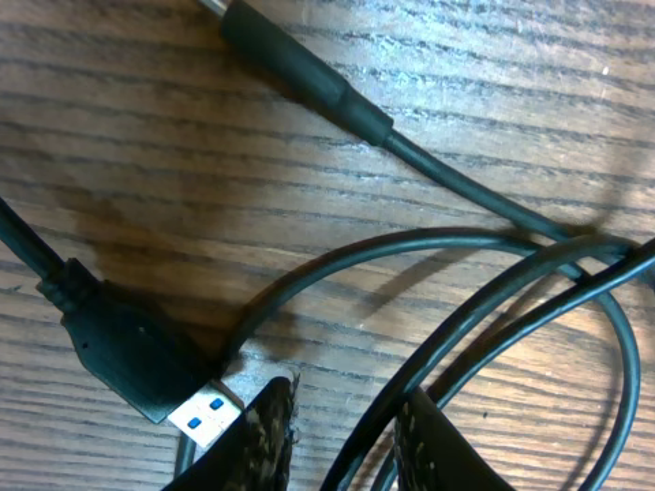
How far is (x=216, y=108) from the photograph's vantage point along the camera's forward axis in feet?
0.282

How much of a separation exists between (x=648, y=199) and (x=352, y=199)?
7.3 centimetres

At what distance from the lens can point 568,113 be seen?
3.70 inches

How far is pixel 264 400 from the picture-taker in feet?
0.265

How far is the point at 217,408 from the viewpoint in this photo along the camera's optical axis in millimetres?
97

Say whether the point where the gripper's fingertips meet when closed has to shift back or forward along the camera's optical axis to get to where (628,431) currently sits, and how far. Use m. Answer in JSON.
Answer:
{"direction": "forward", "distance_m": 0.031}

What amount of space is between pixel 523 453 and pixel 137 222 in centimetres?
12.3

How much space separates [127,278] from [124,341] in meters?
0.014

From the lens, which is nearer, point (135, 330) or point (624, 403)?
point (135, 330)

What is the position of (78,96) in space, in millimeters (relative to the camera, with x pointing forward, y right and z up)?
(83, -45, 27)

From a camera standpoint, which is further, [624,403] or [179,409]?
[624,403]

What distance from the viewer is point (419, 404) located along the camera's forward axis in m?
0.079

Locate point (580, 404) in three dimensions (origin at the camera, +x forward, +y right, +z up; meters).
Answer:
(0.124, 0.073, -0.046)

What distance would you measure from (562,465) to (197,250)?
0.413 ft

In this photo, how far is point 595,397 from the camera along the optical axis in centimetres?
12.4

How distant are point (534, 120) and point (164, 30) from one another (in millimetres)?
76

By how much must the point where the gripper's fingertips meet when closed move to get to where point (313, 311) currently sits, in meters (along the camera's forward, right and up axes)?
(0.009, -0.007, 0.019)

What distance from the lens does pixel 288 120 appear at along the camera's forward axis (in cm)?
8.8

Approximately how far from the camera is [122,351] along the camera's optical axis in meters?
0.090

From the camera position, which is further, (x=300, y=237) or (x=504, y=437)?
(x=504, y=437)

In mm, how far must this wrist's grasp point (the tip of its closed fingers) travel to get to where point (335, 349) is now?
16

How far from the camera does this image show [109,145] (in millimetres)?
86

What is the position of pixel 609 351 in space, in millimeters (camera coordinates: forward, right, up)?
(118, 78, -29)

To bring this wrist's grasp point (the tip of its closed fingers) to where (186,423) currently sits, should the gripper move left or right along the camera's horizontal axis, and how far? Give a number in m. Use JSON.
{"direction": "left", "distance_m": 0.034}

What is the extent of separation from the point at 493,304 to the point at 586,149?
1.62 inches
